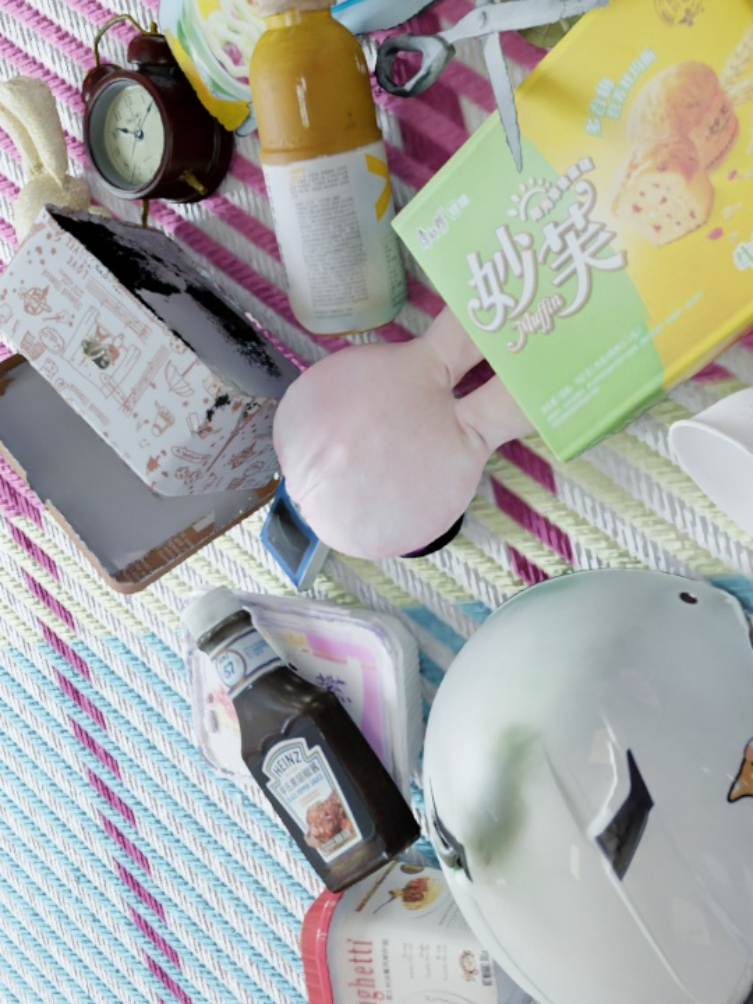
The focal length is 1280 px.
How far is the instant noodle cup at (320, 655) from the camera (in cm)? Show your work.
Edges: (188, 695), (422, 695)
True size ~ 15.1 cm
Size in pixels = 422 - 188 = 234 px
Depth = focal length * true size / size in pixels = 1280 * 15.1 / 234 = 82.6 cm
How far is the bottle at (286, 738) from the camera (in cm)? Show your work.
Edges: (183, 611), (404, 851)
True size ~ 19.9 cm
Size in pixels = sqrt((404 - 183)**2 + (851 - 611)**2) = 326 px
Depth = focal length * true size / size in pixels = 1280 * 19.9 / 326 = 78.1 cm
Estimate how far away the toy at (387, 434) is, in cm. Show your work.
Edges: (303, 517), (500, 378)
True size ~ 13.4 cm
Size in pixels = sqrt((500 - 303)**2 + (517 - 378)**2) = 241 px
Depth = focal length * true size / size in pixels = 1280 * 13.4 / 241 = 71.2 cm
